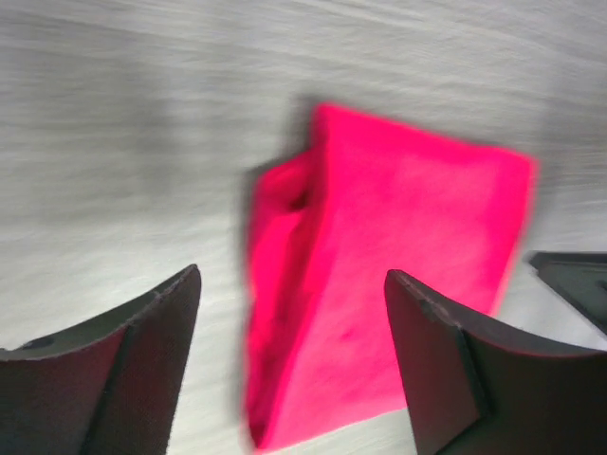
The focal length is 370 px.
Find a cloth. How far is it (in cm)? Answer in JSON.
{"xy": [384, 194], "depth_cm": 21.7}
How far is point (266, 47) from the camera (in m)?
0.18
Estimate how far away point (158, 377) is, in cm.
10.4
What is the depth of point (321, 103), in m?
0.20
